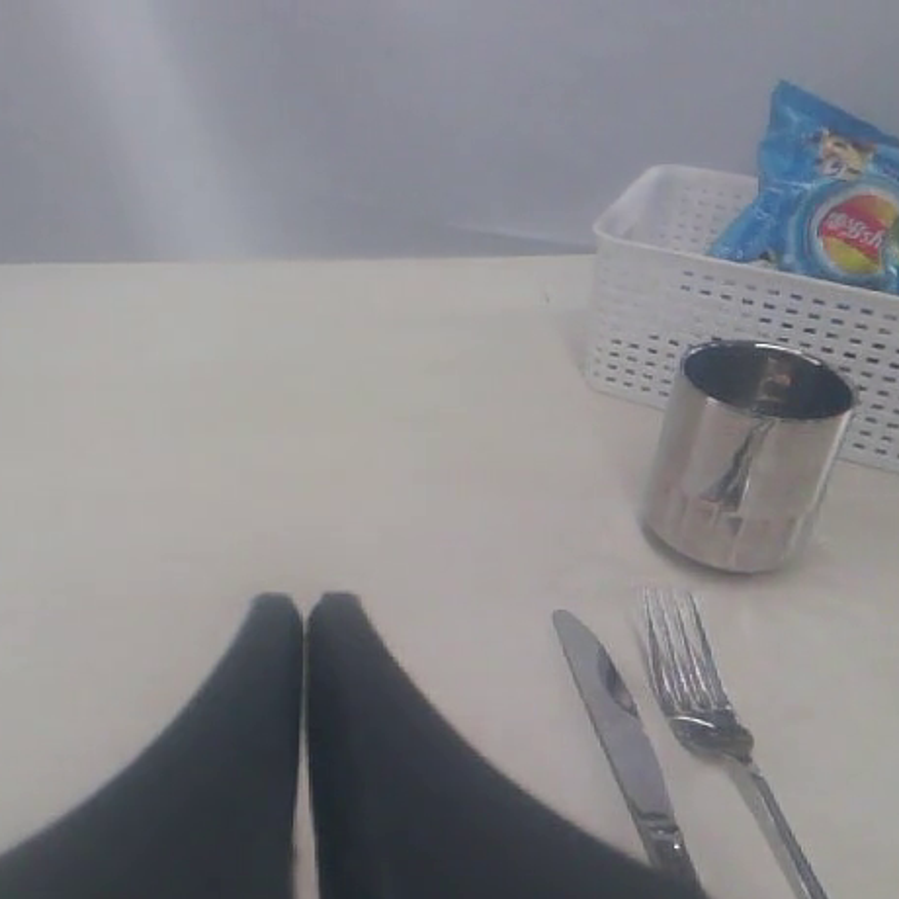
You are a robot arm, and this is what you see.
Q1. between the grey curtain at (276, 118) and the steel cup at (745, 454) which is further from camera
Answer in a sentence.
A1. Of the grey curtain at (276, 118) and the steel cup at (745, 454), the one farther from the camera is the grey curtain.

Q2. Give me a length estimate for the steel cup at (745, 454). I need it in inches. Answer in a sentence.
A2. The actual length of the steel cup at (745, 454) is close to 3.9 inches.

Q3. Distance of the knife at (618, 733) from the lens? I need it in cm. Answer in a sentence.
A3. The estimated depth of the knife at (618, 733) from the camera is 33.6 centimetres.

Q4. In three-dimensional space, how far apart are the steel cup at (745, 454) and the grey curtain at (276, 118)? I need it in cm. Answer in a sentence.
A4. The steel cup at (745, 454) and the grey curtain at (276, 118) sit about 57.5 centimetres from each other.

